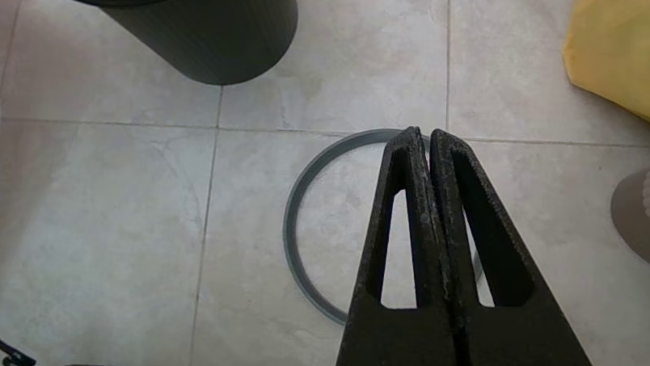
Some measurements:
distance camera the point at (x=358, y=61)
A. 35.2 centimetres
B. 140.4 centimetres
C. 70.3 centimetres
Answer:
C. 70.3 centimetres
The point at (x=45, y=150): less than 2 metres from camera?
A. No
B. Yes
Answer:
B. Yes
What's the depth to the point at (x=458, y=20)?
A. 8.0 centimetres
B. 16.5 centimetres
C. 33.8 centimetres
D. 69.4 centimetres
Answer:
D. 69.4 centimetres
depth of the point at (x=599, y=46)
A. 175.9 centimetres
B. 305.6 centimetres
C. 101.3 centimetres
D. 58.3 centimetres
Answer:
D. 58.3 centimetres
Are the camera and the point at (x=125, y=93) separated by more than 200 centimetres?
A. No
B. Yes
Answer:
A. No
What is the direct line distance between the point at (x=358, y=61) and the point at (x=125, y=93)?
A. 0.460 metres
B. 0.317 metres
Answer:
B. 0.317 metres
